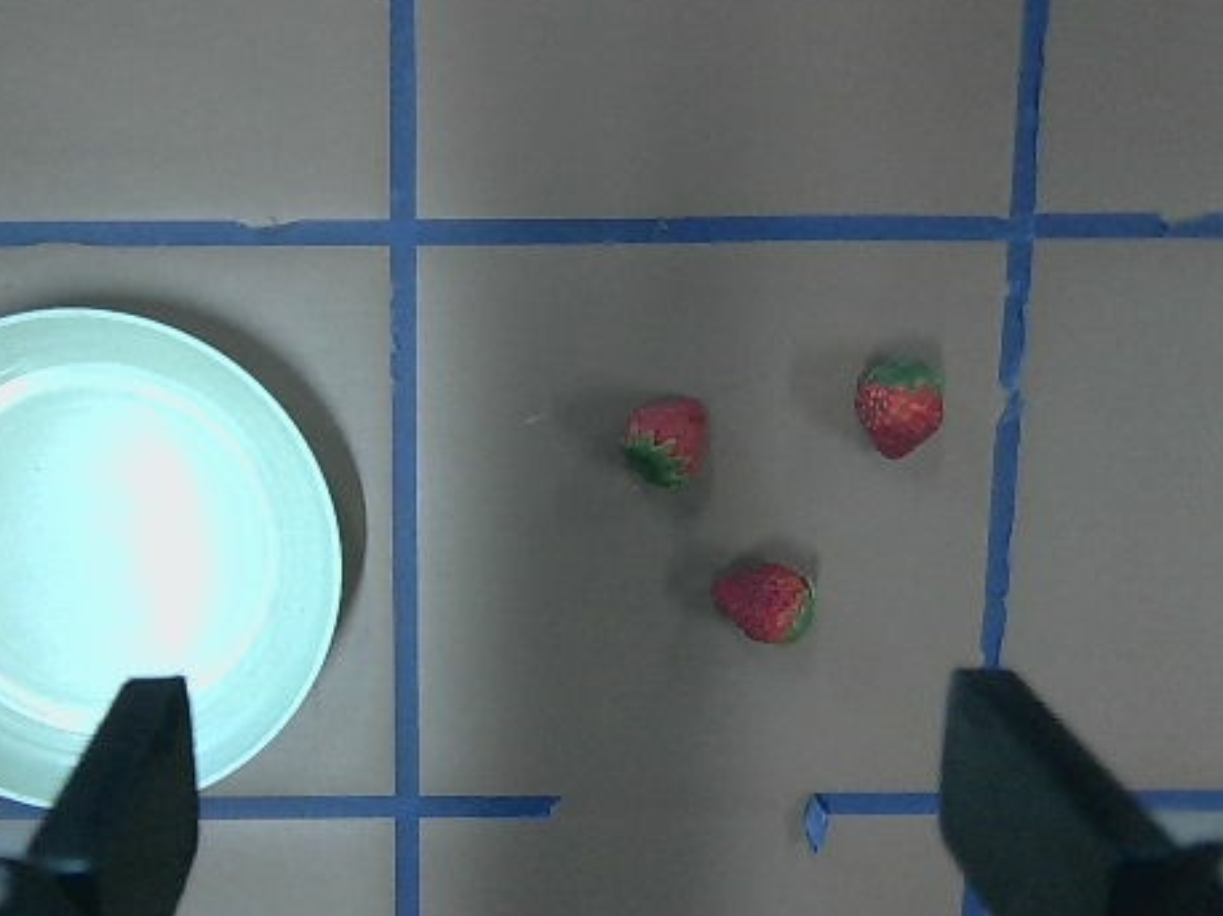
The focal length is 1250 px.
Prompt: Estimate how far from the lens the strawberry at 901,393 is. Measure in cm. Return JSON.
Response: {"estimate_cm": 46.1}

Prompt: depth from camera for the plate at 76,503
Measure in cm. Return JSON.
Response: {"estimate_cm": 49.1}

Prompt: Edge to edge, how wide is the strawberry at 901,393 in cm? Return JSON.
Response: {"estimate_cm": 3.0}

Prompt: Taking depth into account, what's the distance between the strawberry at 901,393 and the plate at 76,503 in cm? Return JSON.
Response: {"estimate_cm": 31.8}

